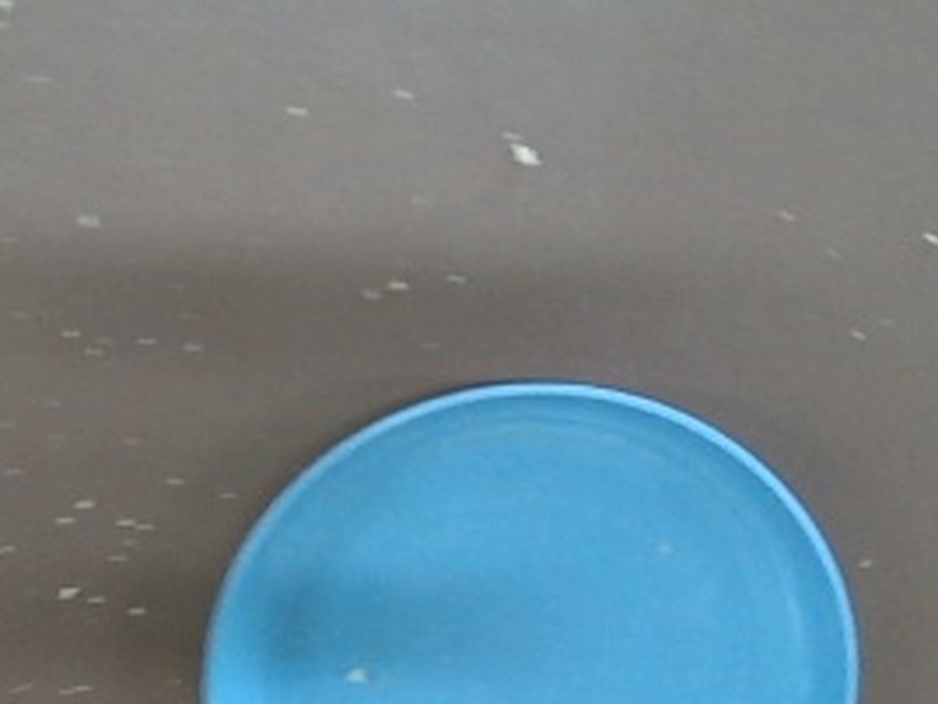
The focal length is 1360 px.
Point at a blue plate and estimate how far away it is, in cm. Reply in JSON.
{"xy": [537, 653], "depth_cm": 42.8}
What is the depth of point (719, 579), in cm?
41.4
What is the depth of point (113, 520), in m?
0.429
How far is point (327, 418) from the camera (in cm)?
41.7
